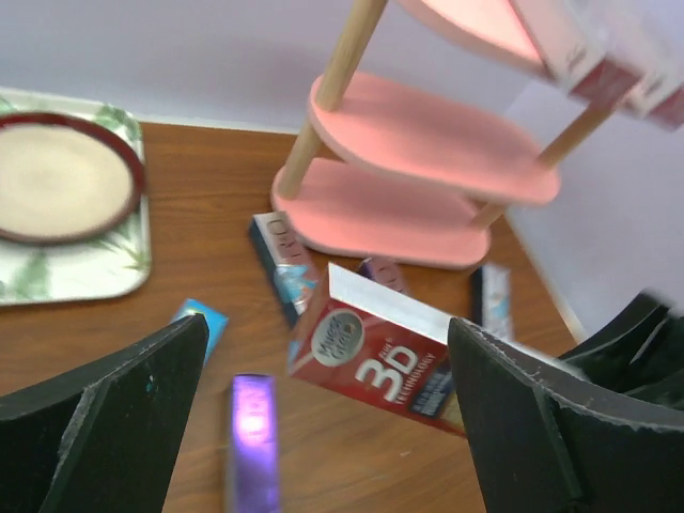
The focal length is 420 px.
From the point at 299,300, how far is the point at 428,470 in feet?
0.85

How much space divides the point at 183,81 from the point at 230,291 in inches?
13.21

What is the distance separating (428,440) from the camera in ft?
1.72

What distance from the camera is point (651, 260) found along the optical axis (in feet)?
2.30

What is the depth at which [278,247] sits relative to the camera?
540mm

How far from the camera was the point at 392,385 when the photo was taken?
9.20 inches

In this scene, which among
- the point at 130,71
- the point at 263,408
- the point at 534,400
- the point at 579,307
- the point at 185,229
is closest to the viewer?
the point at 534,400

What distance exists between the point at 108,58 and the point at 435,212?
54.0 centimetres

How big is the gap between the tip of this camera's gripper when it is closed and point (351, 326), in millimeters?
70

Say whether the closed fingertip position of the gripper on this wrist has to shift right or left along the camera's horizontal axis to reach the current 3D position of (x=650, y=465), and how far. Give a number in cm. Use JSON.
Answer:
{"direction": "right", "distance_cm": 4.7}

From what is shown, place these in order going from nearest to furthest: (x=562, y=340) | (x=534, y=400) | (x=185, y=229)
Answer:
(x=534, y=400), (x=185, y=229), (x=562, y=340)

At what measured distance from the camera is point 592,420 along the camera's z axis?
0.07 metres

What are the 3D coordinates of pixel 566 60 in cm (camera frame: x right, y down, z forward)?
(18.7, -17.1, 35.3)

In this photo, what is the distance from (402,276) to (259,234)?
9.26 inches

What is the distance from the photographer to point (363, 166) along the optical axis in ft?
1.52

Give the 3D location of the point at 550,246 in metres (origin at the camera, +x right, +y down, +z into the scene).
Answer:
(0.420, -0.028, 0.862)

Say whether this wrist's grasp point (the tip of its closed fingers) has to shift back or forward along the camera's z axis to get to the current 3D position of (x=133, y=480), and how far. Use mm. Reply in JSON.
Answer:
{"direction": "back", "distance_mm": 51}

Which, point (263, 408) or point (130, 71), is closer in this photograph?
point (263, 408)

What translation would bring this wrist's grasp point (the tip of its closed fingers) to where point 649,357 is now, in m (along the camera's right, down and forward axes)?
(0.214, 0.043, 0.134)

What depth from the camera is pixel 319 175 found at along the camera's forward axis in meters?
0.66

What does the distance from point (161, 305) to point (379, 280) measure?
0.915 ft

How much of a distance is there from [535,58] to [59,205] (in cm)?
52.7

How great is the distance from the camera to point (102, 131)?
0.54 m

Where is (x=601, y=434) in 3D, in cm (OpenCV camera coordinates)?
(3.8, 2.6, 6.2)

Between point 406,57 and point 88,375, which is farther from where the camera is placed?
point 406,57

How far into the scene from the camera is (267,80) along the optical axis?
0.67 metres

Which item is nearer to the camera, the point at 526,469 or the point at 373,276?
the point at 526,469
